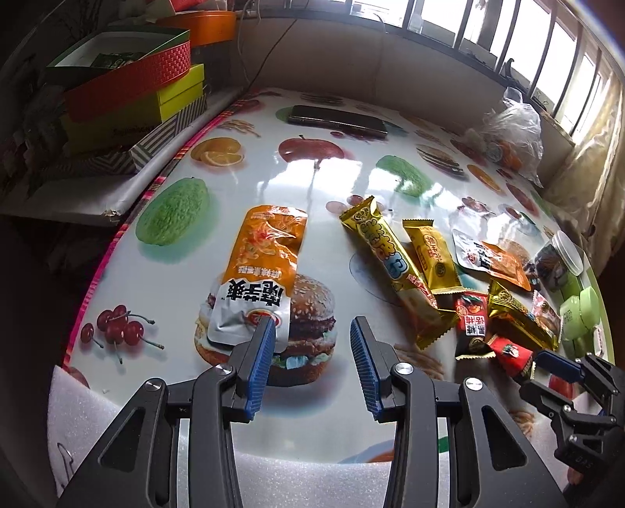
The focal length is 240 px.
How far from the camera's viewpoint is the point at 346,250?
0.640 ft

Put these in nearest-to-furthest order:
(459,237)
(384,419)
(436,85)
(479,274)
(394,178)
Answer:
(384,419) < (479,274) < (459,237) < (394,178) < (436,85)

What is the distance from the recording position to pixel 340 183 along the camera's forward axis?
24.6 cm

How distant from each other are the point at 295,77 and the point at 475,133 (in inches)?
17.30

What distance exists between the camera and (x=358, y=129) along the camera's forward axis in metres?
0.337

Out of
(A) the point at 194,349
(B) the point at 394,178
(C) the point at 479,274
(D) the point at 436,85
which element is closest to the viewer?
(A) the point at 194,349

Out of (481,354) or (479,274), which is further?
(479,274)

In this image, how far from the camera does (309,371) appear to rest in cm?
13.9

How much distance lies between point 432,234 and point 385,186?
0.092 meters

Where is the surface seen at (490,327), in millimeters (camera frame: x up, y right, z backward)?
(-58, 162, -166)

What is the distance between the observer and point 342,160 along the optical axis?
0.905 feet

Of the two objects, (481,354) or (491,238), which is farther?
(491,238)

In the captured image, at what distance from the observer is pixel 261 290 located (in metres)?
0.156

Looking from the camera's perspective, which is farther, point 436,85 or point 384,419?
point 436,85

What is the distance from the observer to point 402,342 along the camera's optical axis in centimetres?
15.6

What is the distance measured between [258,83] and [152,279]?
0.519 meters

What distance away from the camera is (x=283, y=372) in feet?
0.447

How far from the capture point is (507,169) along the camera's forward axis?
411 millimetres

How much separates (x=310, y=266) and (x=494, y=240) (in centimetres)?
24.0

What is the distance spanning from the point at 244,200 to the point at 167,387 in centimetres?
18.0

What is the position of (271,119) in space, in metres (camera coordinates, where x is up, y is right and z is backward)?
(0.227, -0.062, -0.329)

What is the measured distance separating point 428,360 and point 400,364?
9.4cm

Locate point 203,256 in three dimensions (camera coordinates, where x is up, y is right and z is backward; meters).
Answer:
(0.005, -0.083, -0.174)
